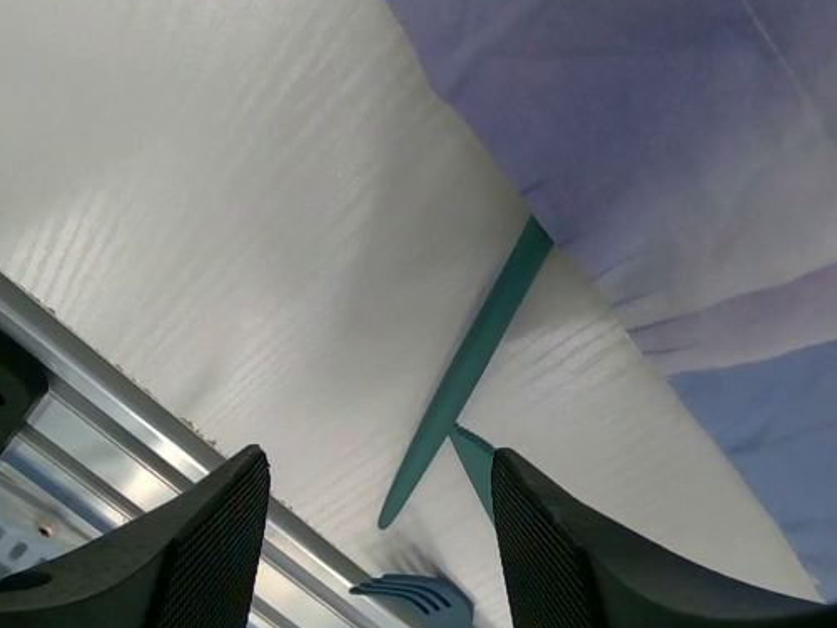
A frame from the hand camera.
Is the blue fork at (x=440, y=603) left or right of the robot hand?
Answer:
right
What's the camera depth reading for the blue fork at (x=440, y=603)? (in cm) Number only.
Answer:
23
